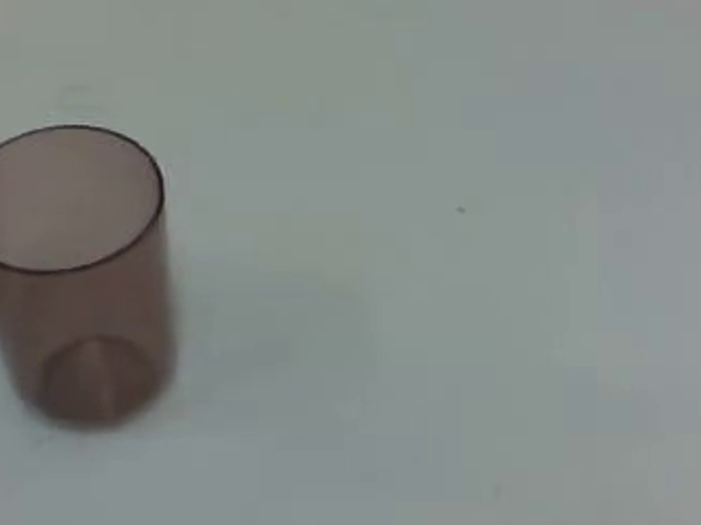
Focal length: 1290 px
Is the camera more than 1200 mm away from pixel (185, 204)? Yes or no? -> no
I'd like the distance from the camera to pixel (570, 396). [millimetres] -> Somewhere near 489 mm.
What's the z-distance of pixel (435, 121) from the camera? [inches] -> 23.5 in from the camera.
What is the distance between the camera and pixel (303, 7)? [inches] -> It's roughly 25.8 in from the lens.
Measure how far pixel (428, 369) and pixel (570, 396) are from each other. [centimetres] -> Just about 5.3 cm.
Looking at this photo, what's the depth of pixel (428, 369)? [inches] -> Roughly 19.5 in.
